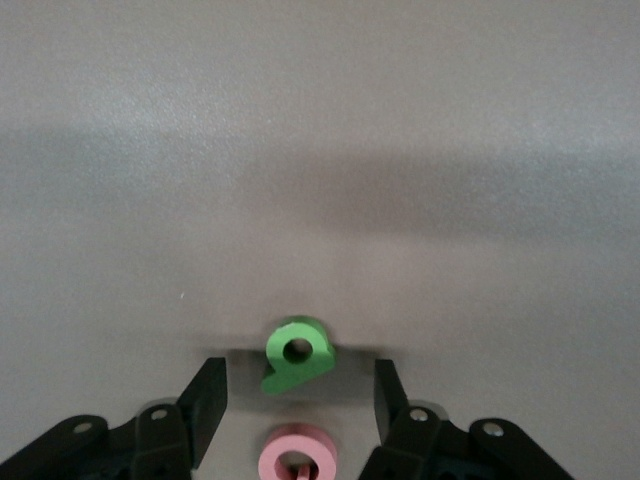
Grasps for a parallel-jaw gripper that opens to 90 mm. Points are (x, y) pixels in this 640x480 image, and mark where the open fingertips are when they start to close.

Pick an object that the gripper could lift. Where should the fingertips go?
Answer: [[263, 300], [317, 396]]

